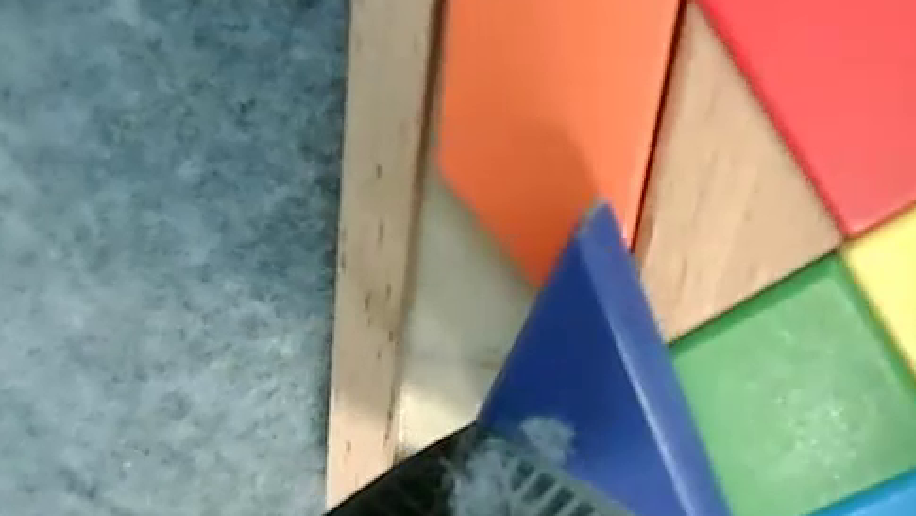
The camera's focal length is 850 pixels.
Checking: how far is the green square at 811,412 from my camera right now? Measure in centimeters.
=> roughly 11.4 cm
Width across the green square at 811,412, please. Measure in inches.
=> roughly 1.1 in
